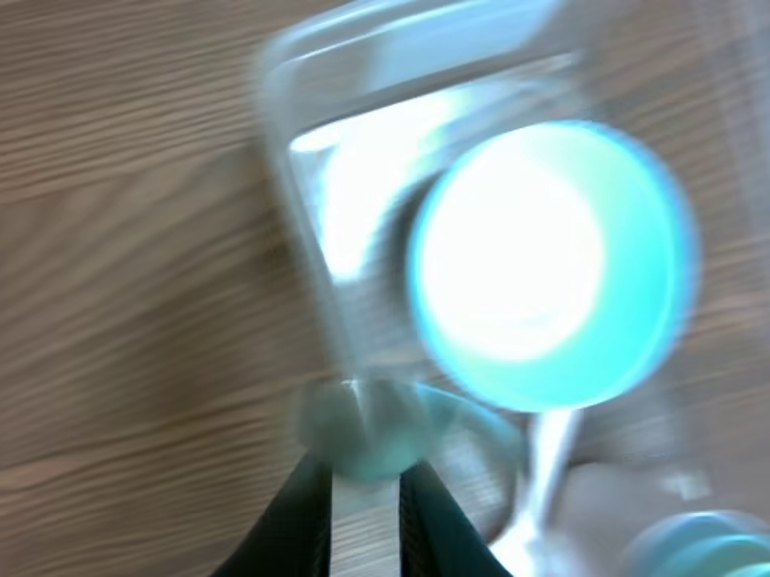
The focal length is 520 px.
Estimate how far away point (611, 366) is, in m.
0.23
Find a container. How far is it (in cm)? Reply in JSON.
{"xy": [403, 79], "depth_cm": 25.8}
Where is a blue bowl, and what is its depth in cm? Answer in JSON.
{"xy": [552, 271], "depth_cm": 26.2}
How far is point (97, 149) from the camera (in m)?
0.25
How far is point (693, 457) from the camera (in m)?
0.31
